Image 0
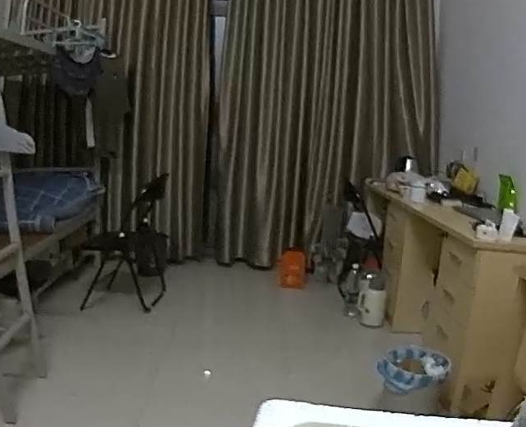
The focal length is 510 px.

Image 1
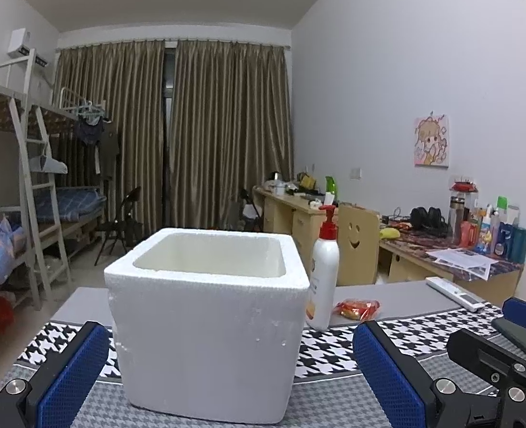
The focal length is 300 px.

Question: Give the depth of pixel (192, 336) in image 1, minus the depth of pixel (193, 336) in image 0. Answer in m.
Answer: -2.30 m

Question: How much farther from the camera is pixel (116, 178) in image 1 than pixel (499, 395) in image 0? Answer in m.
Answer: 2.10 m

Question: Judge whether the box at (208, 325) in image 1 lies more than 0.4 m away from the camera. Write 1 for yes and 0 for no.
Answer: 0

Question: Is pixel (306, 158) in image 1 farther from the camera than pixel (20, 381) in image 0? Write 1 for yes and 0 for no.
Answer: 1

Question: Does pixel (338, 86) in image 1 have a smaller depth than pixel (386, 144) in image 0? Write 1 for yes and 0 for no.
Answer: 1

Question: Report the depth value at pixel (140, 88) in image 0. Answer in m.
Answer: 3.65 m

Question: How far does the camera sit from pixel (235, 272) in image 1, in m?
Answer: 0.39 m

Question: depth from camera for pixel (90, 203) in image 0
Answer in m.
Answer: 3.39 m

